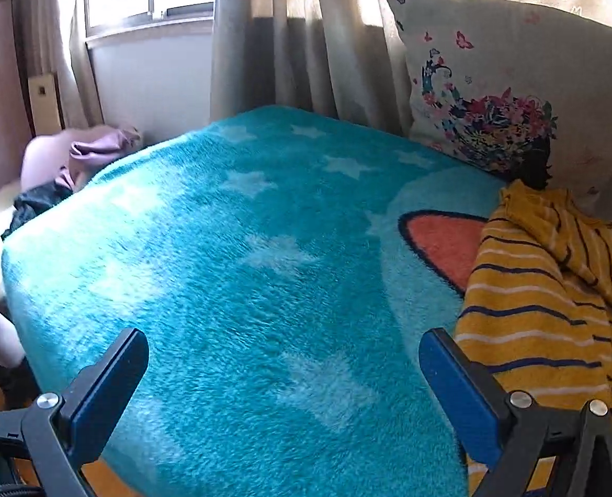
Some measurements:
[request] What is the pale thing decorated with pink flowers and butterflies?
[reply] A pillow
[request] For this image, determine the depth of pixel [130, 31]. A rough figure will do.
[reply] roughly 26 in
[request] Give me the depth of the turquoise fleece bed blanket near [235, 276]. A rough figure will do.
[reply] roughly 9 in
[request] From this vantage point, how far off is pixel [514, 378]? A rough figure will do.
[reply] roughly 6 in
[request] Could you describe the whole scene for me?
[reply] This is a room with daylight coming through a window with pale curtains, and a bed spread with a plush, star-patterned blanket. A mustard-yellow striped knit item lies on the right near a pillow with a floral and butterfly design, and some pink and dark fabric is bunched up on the left. Two dark gripper fingers reach in from the bottom of the view.
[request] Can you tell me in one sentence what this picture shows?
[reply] A robot gripper's two fingers are in front of a bed covered with a fluffy turquoise blanket, with a striped yellow garment and a patterned pillow on the right.
